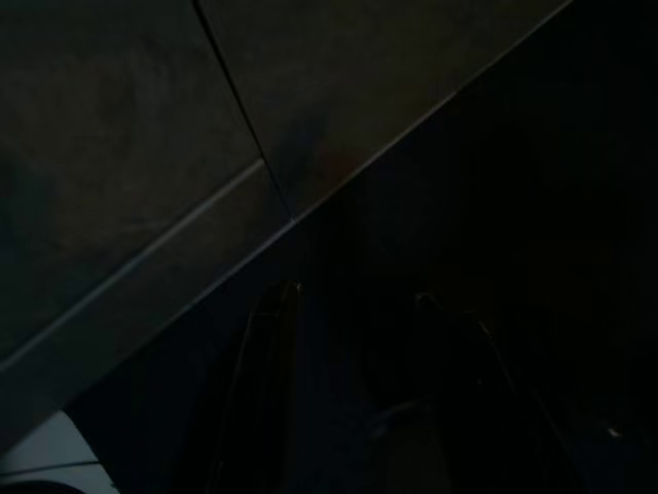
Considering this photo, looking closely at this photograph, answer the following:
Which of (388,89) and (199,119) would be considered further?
(388,89)

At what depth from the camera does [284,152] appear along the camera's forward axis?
1.243 ft

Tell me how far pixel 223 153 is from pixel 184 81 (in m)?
0.091

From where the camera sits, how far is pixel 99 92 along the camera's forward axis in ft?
0.621

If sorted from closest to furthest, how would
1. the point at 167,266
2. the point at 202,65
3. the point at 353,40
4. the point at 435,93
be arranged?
the point at 202,65 → the point at 353,40 → the point at 167,266 → the point at 435,93

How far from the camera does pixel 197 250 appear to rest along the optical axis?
17.10 inches

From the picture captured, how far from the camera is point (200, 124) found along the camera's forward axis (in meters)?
0.261

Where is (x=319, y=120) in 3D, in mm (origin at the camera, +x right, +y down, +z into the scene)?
(-13, -111, 374)

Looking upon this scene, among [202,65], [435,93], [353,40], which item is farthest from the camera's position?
[435,93]

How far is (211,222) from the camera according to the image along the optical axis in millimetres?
396

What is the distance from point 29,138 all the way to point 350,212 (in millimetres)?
511

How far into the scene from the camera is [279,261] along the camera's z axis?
0.658 m

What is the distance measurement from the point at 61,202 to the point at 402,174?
0.526 metres

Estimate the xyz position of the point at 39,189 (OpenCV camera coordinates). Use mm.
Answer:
(-150, -28, 210)

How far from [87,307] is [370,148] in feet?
1.274

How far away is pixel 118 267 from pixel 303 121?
196mm

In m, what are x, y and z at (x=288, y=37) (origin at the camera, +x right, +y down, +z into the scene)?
(-0.027, -0.124, 0.248)

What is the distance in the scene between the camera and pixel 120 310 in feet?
1.389

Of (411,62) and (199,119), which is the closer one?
(199,119)

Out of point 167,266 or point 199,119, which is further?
point 167,266

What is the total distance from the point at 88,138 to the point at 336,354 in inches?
19.92

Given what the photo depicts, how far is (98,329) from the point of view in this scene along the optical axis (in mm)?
427

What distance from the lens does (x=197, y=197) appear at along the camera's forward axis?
13.34 inches
